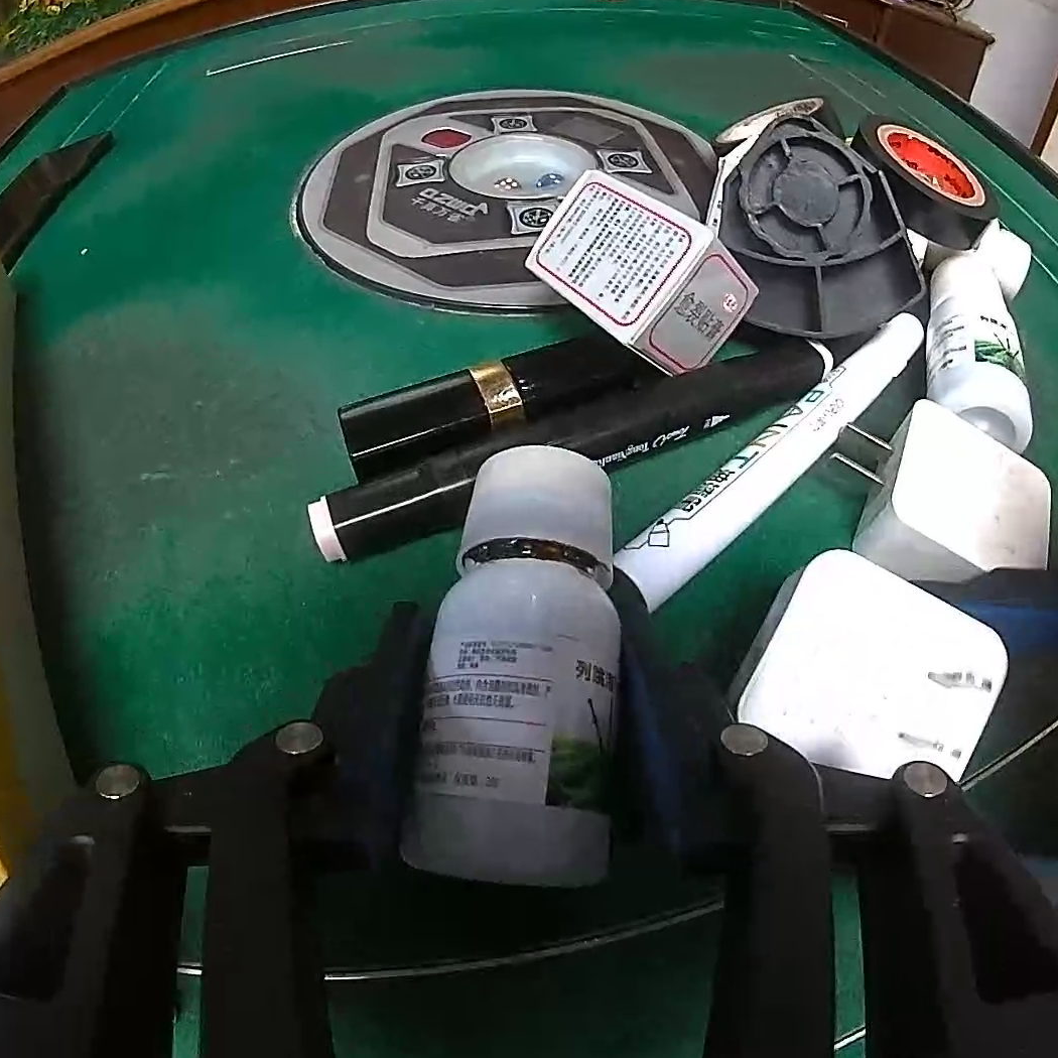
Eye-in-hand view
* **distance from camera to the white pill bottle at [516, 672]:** 0.089 meters
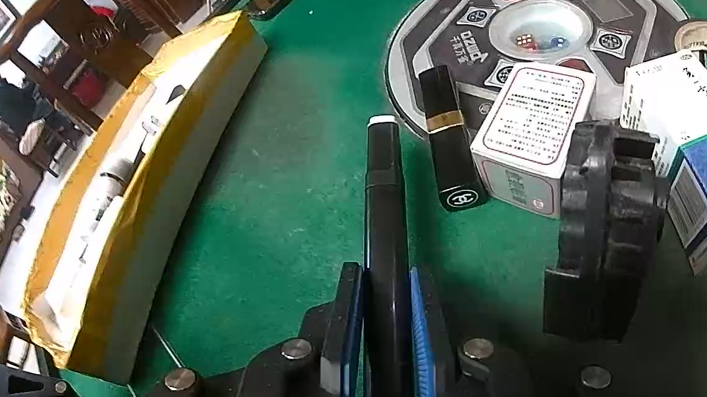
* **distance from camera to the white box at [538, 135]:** 0.124 meters
